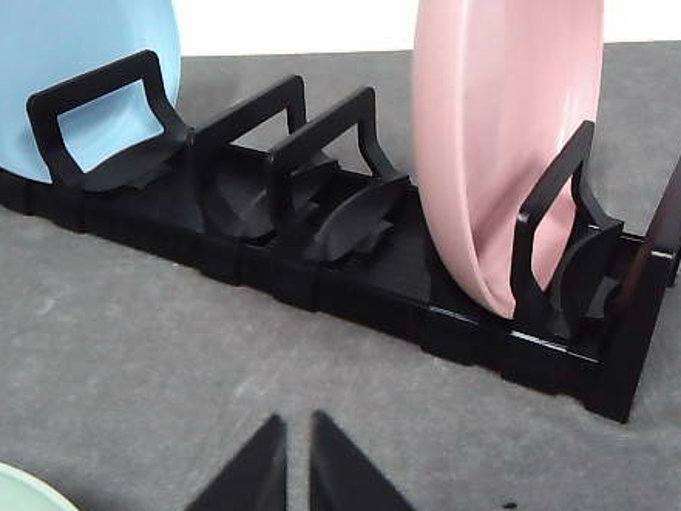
What's the depth of the surface at x=30, y=400 in this frame in millimetres? Tell me briefly.
About 291 millimeters from the camera.

Taking depth into account, what's the distance between the surface at x=442, y=172 and the surface at x=408, y=345 in millimetres? Answer in a sentence.
That's roughly 109 millimeters.

Find the depth of the surface at x=425, y=383. I need it in millimetres. Answer in a sentence.
The depth is 300 millimeters.

Identify whichever of the surface at x=569, y=508 and the surface at x=408, y=345 lies farther from the camera. Answer in a sentence.
The surface at x=408, y=345 sits farther back.

How far is the surface at x=56, y=138 located from the surface at x=569, y=508 in millimetres? Tell me briefly.
~329 millimeters

